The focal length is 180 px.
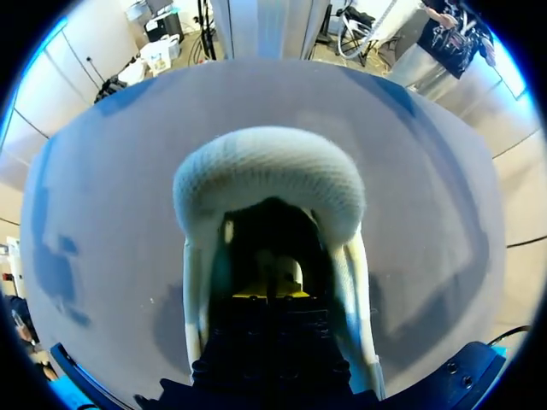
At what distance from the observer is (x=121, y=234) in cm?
13.4

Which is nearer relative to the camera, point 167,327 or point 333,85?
point 167,327

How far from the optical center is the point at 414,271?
142 millimetres

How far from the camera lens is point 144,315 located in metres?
0.119

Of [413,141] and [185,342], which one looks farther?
[413,141]

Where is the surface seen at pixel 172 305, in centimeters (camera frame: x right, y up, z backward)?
(-8.8, -8.5, -12.5)

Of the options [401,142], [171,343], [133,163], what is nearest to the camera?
[171,343]

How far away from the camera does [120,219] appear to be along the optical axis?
0.137 metres

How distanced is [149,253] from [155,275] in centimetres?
2.1

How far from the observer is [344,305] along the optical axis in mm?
60

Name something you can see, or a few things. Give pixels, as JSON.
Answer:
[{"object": "shoe", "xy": [264, 166]}]

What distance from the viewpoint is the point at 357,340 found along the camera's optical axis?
53mm

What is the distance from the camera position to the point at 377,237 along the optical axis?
14.8 centimetres

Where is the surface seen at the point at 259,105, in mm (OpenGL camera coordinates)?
(-14, 112, -172)

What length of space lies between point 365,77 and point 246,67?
7.27 inches

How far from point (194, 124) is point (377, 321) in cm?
27.5

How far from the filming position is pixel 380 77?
20.9 cm

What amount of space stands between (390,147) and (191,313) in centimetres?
23.5
